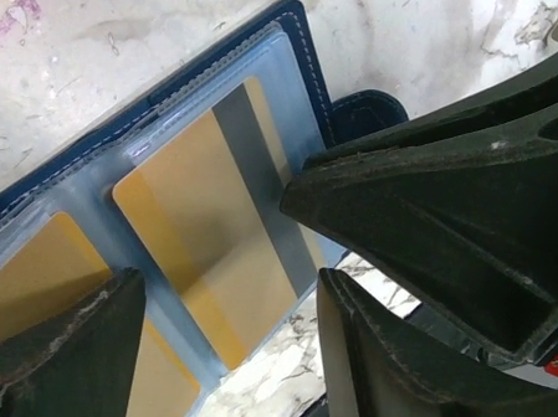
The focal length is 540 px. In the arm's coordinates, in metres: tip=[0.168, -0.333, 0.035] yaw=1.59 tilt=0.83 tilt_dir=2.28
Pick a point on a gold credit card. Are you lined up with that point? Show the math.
Gold credit card: pixel (235, 255)
Where the gripper would land if lowered vertically: (200, 261)
Gap right in the image ≈ 0.013 m
Gap up in the image ≈ -0.002 m
Image right, in the arm's axes = (cos(yaw), sin(yaw)) = (cos(1.59), sin(1.59)) = (-0.019, 1.000)
Image up, in the arm's axes = (-sin(yaw), cos(yaw)) = (-1.000, -0.019)
Move = gap right × image right + gap up × image up = 0.013 × (-0.019, 1.000) + (-0.002) × (-1.000, -0.019) = (0.002, 0.013) m
Goal = tip + move = (0.168, -0.333) + (0.002, 0.013) = (0.170, -0.320) m
Length of the move = √(0.002² + 0.013²) = 0.013 m
Lined up (within 0.02 m)? 0.013 < 0.02, so yes
